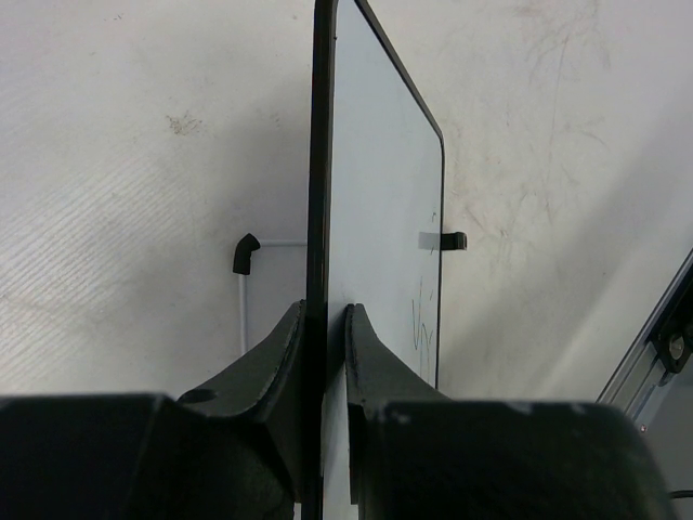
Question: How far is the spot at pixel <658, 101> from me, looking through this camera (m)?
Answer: approx. 0.473 m

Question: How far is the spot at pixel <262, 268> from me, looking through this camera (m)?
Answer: approx. 0.277 m

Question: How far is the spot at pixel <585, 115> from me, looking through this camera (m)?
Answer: approx. 0.418 m

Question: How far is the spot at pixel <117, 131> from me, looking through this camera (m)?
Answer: approx. 0.239 m

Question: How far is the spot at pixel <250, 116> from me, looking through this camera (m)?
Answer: approx. 0.272 m

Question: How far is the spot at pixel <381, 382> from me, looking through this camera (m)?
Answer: approx. 0.082 m

